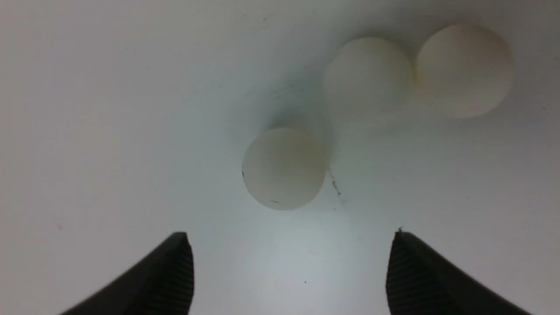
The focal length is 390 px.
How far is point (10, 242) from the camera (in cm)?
25.3
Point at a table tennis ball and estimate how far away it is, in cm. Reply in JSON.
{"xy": [465, 62], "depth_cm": 15.8}
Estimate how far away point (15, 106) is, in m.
0.248
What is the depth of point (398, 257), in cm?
10.7
